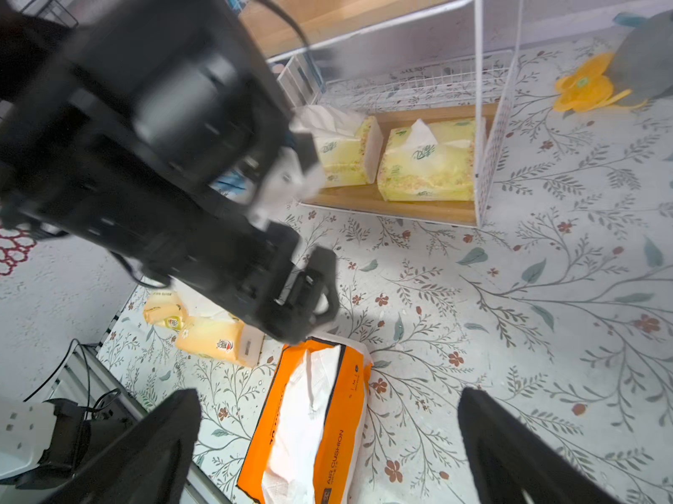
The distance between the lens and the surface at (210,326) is 15.8 inches.
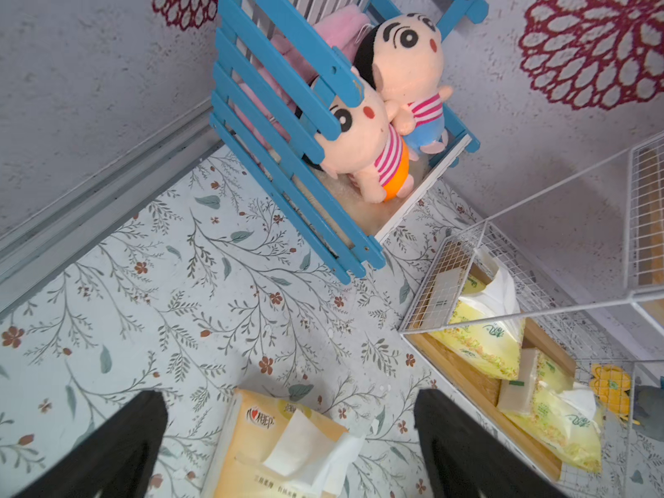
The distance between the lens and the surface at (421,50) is 13.6 inches.
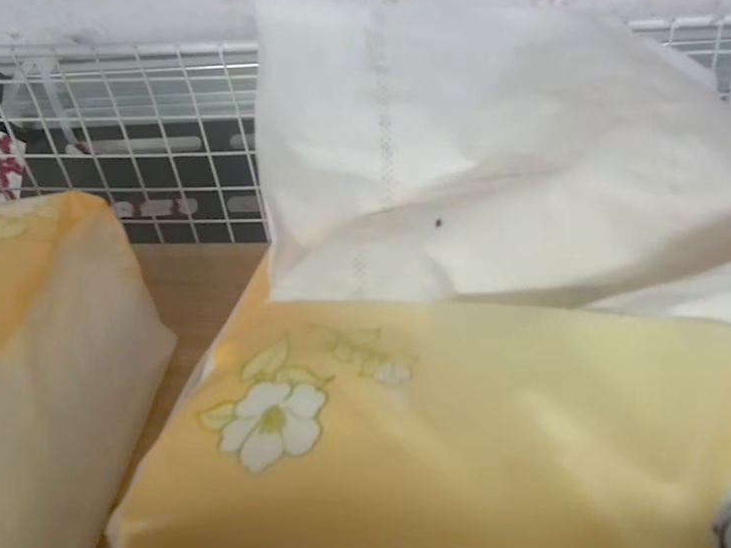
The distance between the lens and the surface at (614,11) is 13.1 inches.
